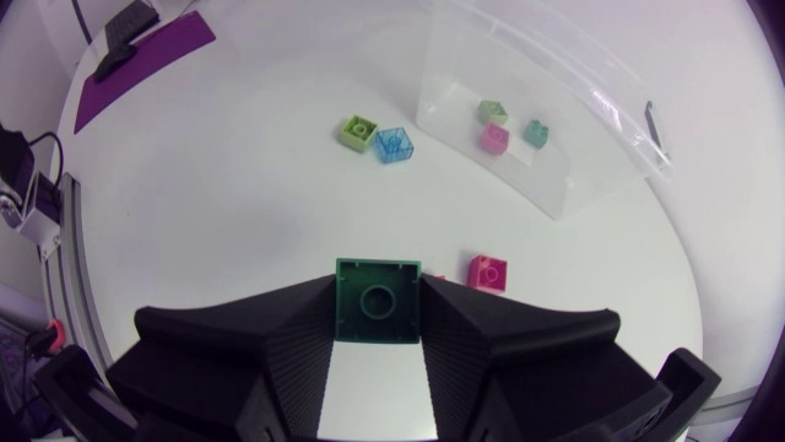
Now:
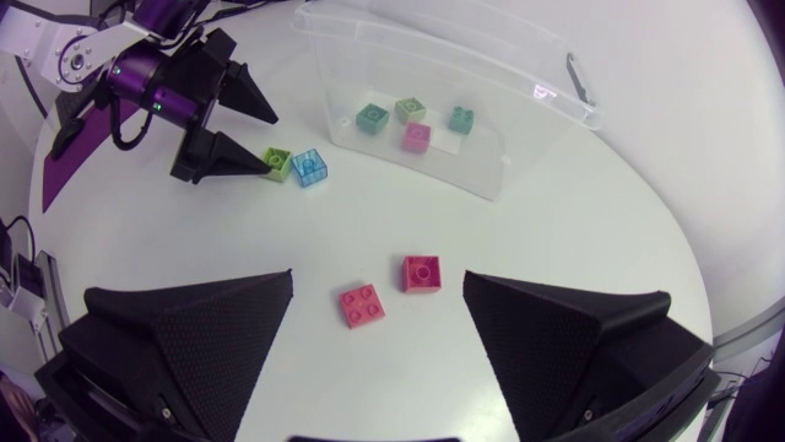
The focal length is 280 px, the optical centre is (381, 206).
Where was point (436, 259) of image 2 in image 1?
[504, 264]
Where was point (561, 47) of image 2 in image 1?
[643, 93]
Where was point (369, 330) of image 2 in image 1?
hidden
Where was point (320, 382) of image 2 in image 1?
[370, 365]
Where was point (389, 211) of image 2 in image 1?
[464, 207]
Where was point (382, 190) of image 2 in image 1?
[459, 185]
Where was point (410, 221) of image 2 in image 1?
[482, 221]
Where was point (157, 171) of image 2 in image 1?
[219, 113]
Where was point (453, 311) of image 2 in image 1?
hidden
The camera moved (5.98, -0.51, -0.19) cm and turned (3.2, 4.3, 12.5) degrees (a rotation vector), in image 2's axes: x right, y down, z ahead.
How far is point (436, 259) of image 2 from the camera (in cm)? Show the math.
Match in image 1: (504, 264)
Lens distortion: too large to triangulate
Depth ≈ 25.5 cm
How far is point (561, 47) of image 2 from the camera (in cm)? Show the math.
Match in image 1: (643, 93)
Lens distortion: too large to triangulate
Depth ≈ 25.5 cm
